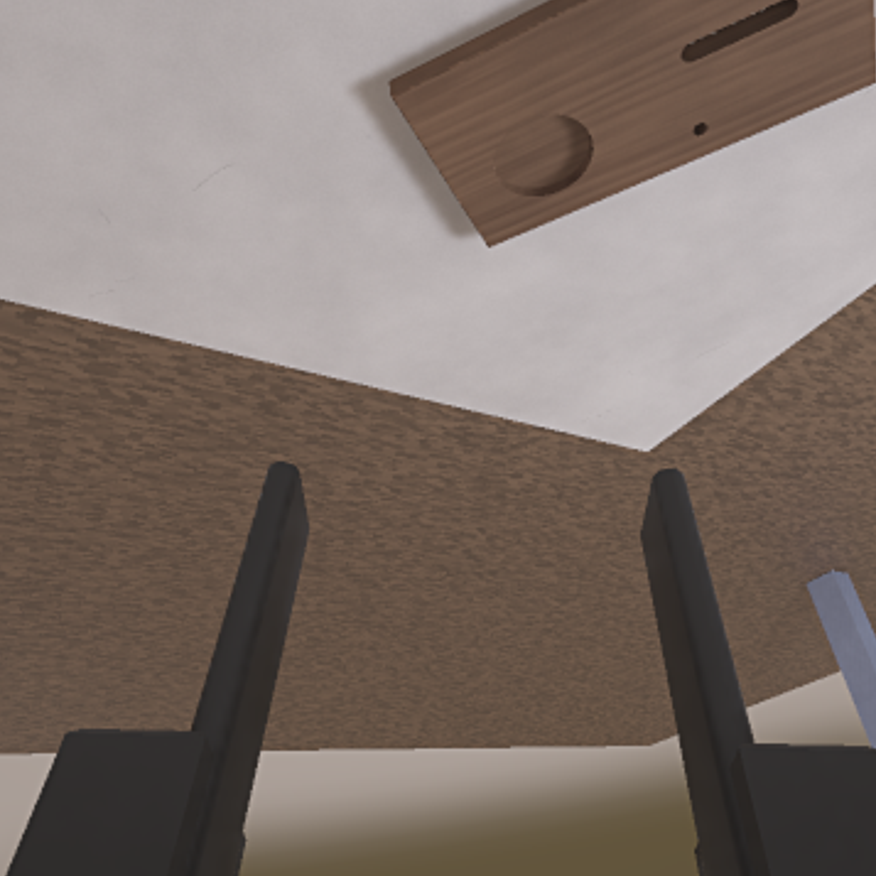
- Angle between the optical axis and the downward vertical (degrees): 59°
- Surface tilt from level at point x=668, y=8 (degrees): 0°
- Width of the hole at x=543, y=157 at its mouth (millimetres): 34 millimetres
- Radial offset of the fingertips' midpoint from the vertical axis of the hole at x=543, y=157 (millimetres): 74 millimetres
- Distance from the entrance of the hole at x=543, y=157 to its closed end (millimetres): 5 millimetres
